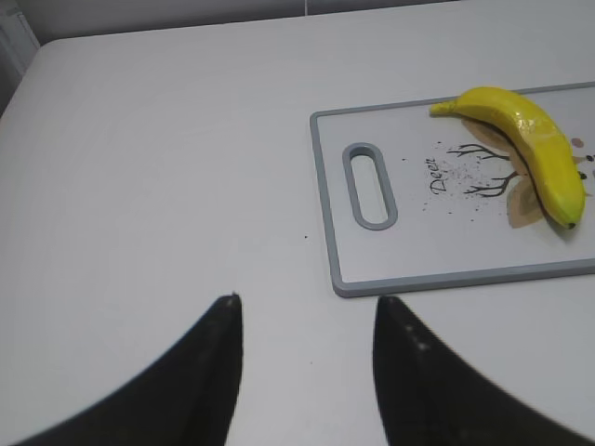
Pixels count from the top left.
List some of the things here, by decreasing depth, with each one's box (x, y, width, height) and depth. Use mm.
yellow banana: [430, 86, 156, 143]; 408 mm
white cutting board: [311, 83, 284, 214]; 407 mm

